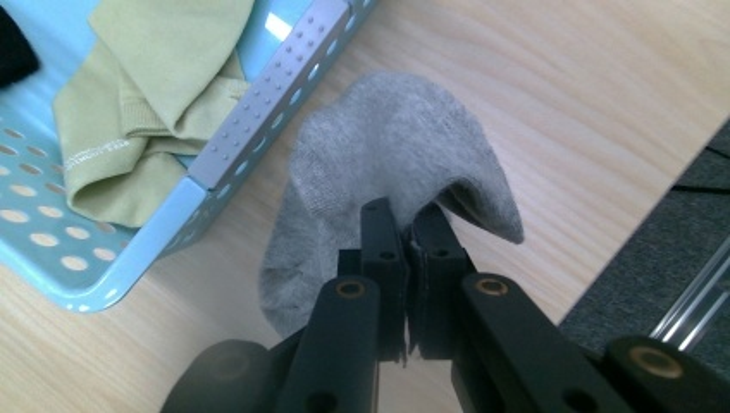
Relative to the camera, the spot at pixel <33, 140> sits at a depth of 19.8 centimeters.
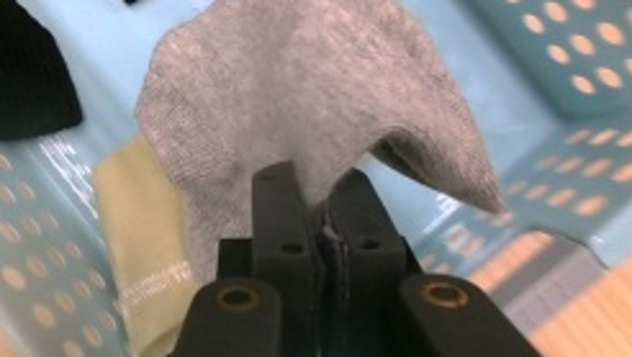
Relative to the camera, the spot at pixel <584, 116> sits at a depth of 23.3 centimeters.
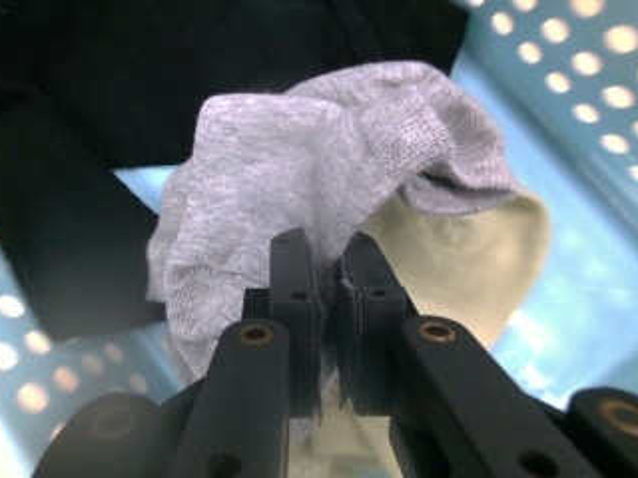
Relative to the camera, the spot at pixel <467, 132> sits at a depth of 10.9 centimeters.
